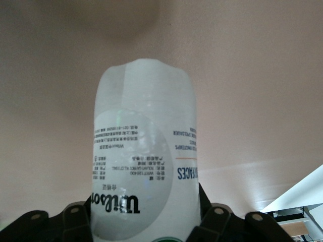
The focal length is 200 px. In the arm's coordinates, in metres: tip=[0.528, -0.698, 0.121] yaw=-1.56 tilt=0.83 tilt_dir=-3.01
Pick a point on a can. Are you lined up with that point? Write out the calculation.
Can: at (144, 151)
Spot straight below the gripper: (139, 92)
Error right in the picture ≈ 0.002 m
Error up in the picture ≈ 0.078 m, after correcting for the viewing angle (in raw pixels, the point is below the landing spot)
Picture right, in the arm's axes = (cos(yaw), sin(yaw)) = (cos(-1.56), sin(-1.56)) = (0.011, -1.000)
Picture up, in the arm's axes = (-sin(yaw), cos(yaw)) = (1.000, 0.011)
Move = error right × picture right + error up × picture up = 0.002 × (0.011, -1.000) + 0.078 × (1.000, 0.011) = (0.078, -0.001) m
Target = tip + move = (0.528, -0.698) + (0.078, -0.001) = (0.606, -0.699) m
Length of the move = √(0.078² + (-0.001)²) = 0.078 m
Lined up (within 0.02 m)? 0.078 ≥ 0.02, so no
